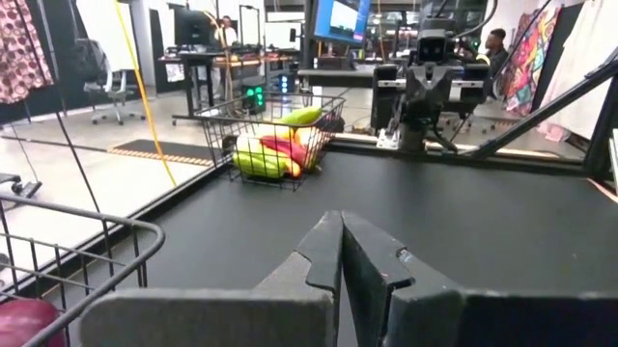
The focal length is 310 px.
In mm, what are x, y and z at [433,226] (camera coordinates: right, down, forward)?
(174, 72, 448)

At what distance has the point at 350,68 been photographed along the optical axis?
4.440 feet

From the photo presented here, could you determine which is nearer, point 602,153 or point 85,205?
point 602,153

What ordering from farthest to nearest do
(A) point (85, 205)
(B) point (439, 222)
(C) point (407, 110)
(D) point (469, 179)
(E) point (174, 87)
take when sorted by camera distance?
(E) point (174, 87) → (A) point (85, 205) → (C) point (407, 110) → (D) point (469, 179) → (B) point (439, 222)

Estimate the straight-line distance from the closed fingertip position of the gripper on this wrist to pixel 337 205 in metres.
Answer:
0.397

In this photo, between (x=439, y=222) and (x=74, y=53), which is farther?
(x=74, y=53)

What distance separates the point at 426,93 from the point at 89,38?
5199 millimetres

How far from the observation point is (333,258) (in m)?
0.072

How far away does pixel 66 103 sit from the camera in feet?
14.639

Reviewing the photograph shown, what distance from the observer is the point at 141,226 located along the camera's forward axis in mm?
202

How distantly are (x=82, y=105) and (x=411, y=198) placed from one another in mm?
5528

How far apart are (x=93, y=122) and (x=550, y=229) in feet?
17.528

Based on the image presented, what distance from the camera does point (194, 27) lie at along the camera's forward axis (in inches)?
159.76

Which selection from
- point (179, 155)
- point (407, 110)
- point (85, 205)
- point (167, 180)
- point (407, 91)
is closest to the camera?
point (407, 91)

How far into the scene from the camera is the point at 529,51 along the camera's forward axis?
17.589 feet

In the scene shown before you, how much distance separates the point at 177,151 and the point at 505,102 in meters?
5.729

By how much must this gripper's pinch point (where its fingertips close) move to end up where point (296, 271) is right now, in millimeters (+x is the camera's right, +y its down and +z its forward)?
(-13, 1, -44)

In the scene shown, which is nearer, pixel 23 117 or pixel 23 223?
pixel 23 223

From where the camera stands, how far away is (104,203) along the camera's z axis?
226.5 centimetres

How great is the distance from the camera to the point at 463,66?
0.524 m

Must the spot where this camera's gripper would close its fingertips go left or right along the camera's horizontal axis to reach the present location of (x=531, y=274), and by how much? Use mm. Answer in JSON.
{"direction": "right", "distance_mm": 242}

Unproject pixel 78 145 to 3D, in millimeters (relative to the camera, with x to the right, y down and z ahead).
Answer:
(-2637, -359, 3511)

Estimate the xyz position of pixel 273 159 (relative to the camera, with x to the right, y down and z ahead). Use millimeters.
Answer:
(-70, -32, 581)

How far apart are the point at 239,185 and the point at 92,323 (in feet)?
1.785

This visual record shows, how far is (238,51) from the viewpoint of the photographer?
15.799 feet

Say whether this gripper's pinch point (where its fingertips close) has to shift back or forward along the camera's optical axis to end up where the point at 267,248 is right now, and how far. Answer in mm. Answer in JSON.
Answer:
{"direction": "forward", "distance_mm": 284}

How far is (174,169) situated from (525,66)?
234.23 inches
